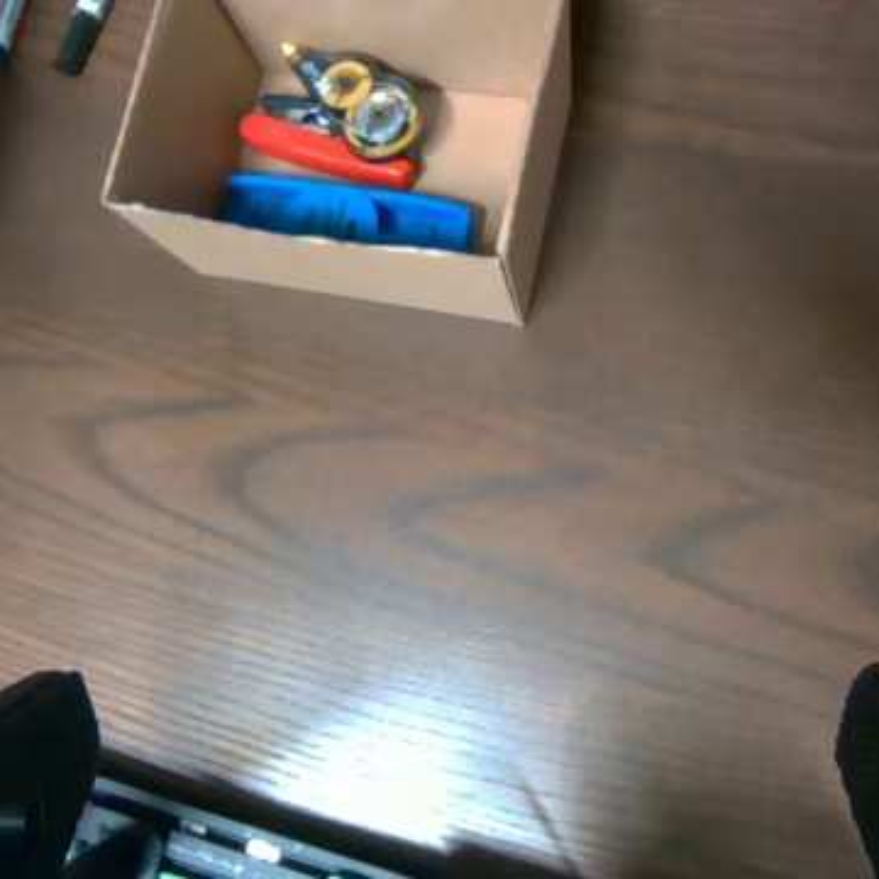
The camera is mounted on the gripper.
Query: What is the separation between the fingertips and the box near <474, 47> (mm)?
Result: About 394mm
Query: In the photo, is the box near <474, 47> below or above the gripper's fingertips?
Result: Above
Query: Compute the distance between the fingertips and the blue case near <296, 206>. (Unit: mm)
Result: About 373mm
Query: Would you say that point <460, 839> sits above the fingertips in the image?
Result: No
